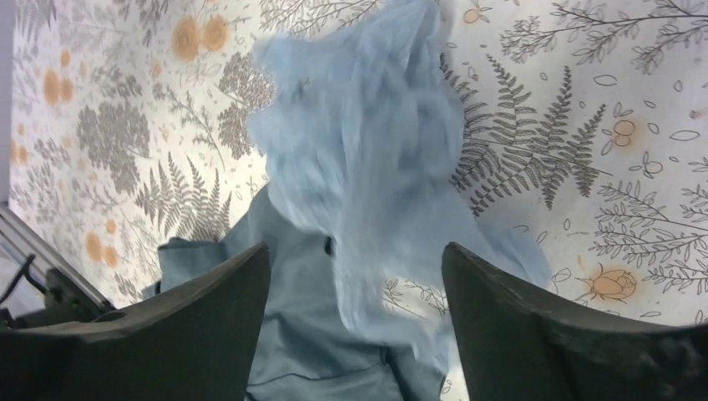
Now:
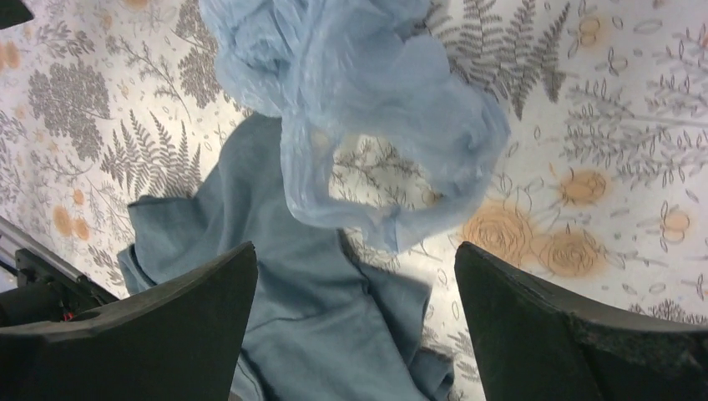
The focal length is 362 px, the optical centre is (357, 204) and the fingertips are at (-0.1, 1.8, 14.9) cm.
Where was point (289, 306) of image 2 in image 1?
[305, 364]
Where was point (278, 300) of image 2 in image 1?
[295, 356]
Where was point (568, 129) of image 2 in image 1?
[598, 224]
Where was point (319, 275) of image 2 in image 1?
[338, 335]
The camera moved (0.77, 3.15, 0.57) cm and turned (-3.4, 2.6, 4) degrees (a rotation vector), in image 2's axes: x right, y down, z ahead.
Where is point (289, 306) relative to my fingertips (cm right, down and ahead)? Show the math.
Same point in image 1: (305, 364)
Lens distortion: small
Without the rotation = (305, 364) rotated by (3.4, -2.6, -4) degrees = (300, 344)
Disparity in y = 344 - 306 = 38 px
Pixels from centre = 344 - 204 = 140 px
Depth = (focal length * move down - pixels from centre * move ahead) / disparity = (362 * 3.15 - 140 * 0.57) / 38 = (1140.3 - 79.8) / 38 = 1060.5 / 38 = 27.9 cm
Right of the camera = (x - centre x) * depth / focal length = (289 - 357) * 27.9 / 362 = -5.2 cm
Down from the camera = (y - centre y) * depth / focal length = (306 - 204) * 27.9 / 362 = 7.9 cm
Offset = (right, down, depth) - fingertips = (-5.2, 7.9, 27.9) - (-0.1, 1.8, 14.9) = (-5.1, 6.1, 13.0) cm
Between the fingers? no
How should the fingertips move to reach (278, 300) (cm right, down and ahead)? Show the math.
Same point in image 1: (295, 356)
Lens distortion: small
Without the rotation = (295, 356) rotated by (3.4, -2.6, -4) degrees = (289, 337)
Disparity in y = 337 - 300 = 37 px
Pixels from centre = 337 - 204 = 133 px
Depth = (focal length * move down - pixels from centre * move ahead) / disparity = (362 * 3.15 - 133 * 0.57) / 37 = (1140.3 - 75.81) / 37 = 1064.49 / 37 = 28.8 cm
Right of the camera = (x - centre x) * depth / focal length = (278 - 357) * 28.8 / 362 = -6.3 cm
Down from the camera = (y - centre y) * depth / focal length = (300 - 204) * 28.8 / 362 = 7.6 cm
Offset = (right, down, depth) - fingertips = (-6.3, 7.6, 28.8) - (-0.1, 1.8, 14.9) = (-6.2, 5.8, 13.9) cm
Between the fingers? no
